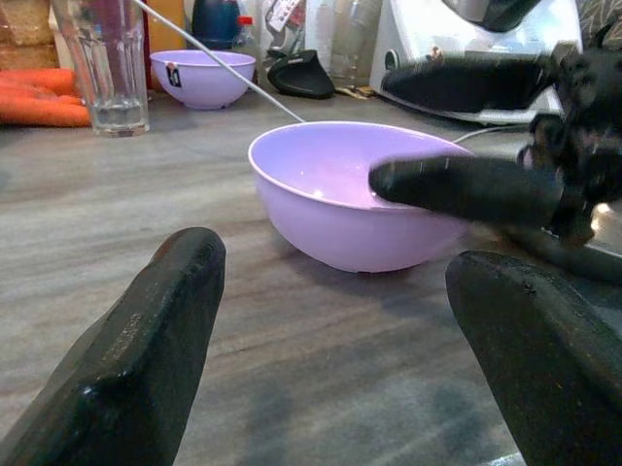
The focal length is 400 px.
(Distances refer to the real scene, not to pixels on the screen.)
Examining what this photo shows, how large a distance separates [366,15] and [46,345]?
69.0 centimetres

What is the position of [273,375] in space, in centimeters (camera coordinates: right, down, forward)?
(-1.7, 6.1, 16.4)

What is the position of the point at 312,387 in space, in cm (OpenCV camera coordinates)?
(-0.1, 6.5, 16.0)

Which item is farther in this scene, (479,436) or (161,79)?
(161,79)

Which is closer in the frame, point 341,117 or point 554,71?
point 554,71

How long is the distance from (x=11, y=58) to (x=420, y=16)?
0.540 meters

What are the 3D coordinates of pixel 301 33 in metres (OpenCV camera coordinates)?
(-0.019, -0.323, 0.639)

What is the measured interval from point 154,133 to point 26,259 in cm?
24.5

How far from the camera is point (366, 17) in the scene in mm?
676

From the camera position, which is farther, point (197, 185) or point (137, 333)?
point (197, 185)

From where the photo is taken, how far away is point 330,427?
0.476 feet

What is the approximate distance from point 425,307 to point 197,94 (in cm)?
41.7

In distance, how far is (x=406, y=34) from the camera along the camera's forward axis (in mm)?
519

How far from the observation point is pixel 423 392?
161mm

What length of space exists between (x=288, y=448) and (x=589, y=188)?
148mm

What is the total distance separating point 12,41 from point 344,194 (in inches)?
19.99

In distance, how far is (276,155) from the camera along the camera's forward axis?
0.845 ft

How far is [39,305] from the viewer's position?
190 millimetres

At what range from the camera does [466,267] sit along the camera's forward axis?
0.319 feet

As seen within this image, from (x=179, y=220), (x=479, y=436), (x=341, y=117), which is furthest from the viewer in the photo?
(x=341, y=117)

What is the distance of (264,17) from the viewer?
0.630 metres

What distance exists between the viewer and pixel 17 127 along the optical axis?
413mm

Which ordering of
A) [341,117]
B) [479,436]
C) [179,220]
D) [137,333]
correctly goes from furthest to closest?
[341,117], [179,220], [479,436], [137,333]
